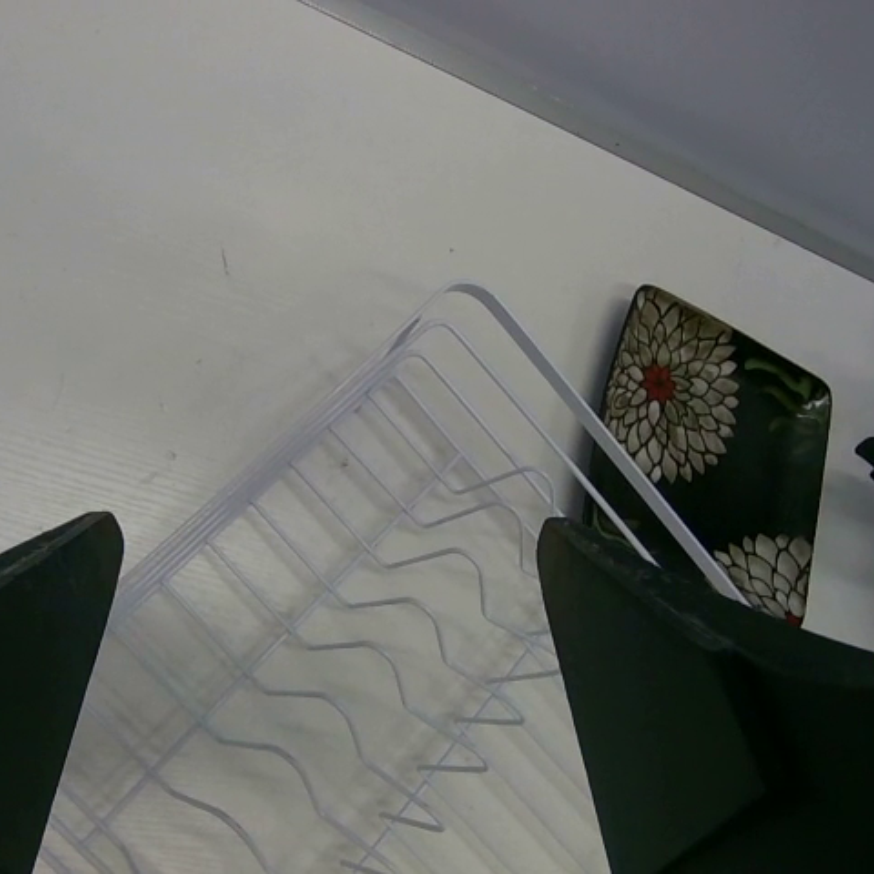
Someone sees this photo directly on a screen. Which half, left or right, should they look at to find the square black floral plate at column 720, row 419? Right.
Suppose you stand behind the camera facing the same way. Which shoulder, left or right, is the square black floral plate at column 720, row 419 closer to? Right.
